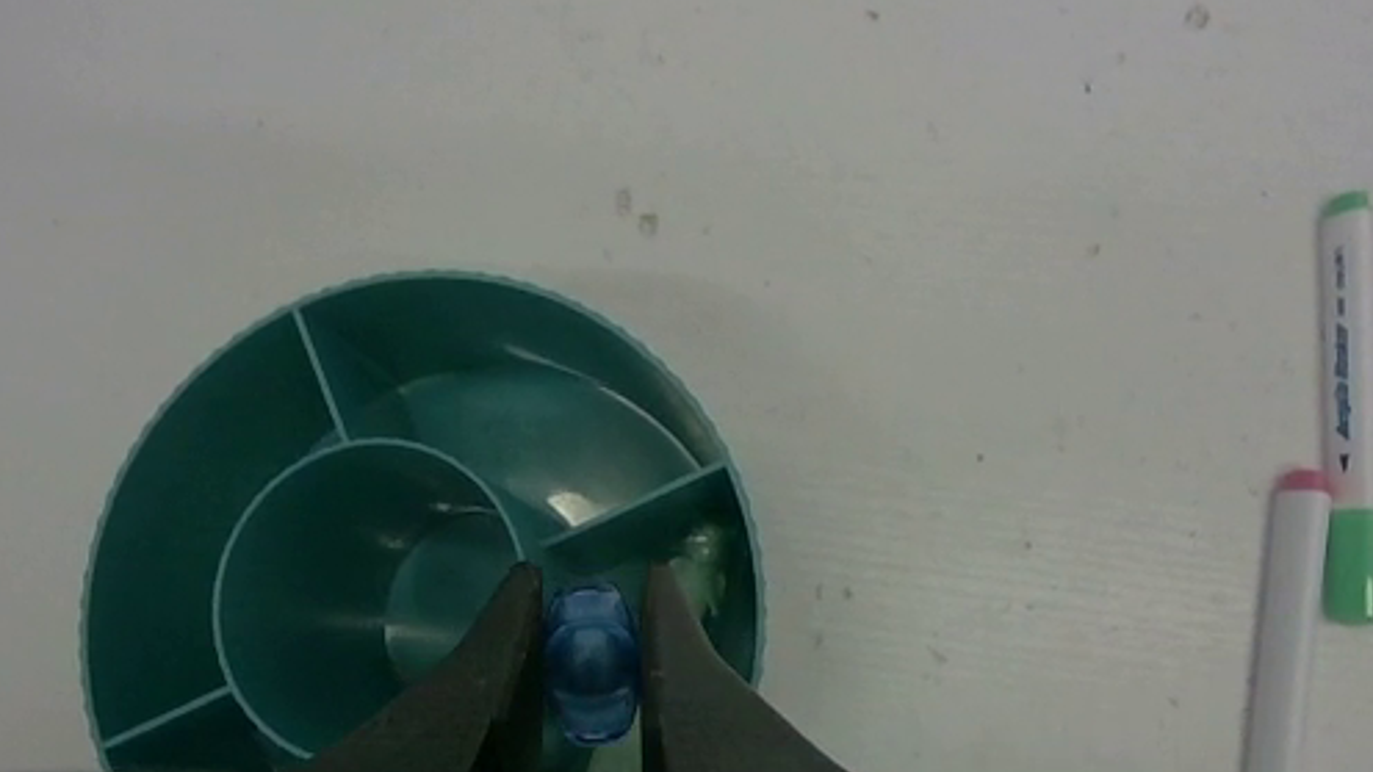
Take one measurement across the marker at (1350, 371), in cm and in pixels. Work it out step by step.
True size ~ 12.3 cm
Edge pixels: (1349, 195), (1353, 623)
Size in the image = sqrt((1353 - 1349)**2 + (623 - 195)**2) = 428 px
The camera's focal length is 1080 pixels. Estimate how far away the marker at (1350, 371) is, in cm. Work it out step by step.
Depth = focal length * true size / size in the image = 1080 * 12.3 / 428 = 31.0 cm
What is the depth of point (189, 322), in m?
0.348
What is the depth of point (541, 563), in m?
0.211
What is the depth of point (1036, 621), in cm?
30.0
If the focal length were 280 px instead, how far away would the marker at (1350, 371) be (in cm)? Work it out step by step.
Depth = focal length * true size / size in the image = 280 * 12.3 / 428 = 8.0 cm
